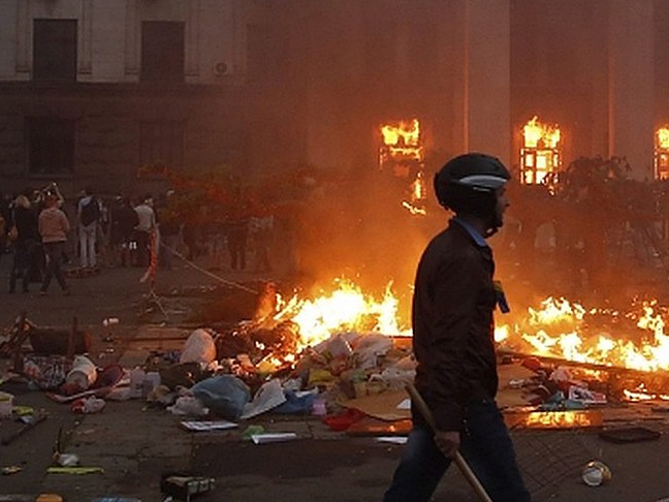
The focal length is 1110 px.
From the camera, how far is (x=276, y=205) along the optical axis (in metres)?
13.3

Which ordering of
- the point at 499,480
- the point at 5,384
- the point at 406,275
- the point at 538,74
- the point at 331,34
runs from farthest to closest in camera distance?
the point at 538,74 > the point at 331,34 > the point at 406,275 > the point at 5,384 > the point at 499,480

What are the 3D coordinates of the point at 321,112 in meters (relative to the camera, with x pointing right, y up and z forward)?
(-0.29, 3.26, 26.16)

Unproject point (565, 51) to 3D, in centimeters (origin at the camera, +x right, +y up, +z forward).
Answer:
(661, 572, 3143)

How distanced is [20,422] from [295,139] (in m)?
20.7

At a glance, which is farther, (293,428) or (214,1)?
(214,1)

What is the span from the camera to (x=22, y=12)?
117 ft

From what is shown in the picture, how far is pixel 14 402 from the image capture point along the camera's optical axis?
850 centimetres

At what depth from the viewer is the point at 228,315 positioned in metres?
12.6

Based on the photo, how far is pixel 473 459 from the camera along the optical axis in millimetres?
3774

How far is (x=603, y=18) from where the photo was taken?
30.0m

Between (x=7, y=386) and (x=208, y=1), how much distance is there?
27.7 metres

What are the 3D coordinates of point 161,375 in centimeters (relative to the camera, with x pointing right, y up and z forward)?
(-132, -96, 863)

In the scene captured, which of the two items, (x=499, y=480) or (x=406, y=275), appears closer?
(x=499, y=480)

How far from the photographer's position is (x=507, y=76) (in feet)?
94.2

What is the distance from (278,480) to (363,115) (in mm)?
20599

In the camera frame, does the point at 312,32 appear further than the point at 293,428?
Yes

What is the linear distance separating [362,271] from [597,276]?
12.0 ft

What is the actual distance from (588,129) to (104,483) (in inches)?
1090

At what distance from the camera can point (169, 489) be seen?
18.5ft

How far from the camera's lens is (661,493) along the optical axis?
564 centimetres

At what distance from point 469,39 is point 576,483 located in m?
23.4

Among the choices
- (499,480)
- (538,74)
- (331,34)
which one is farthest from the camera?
(538,74)
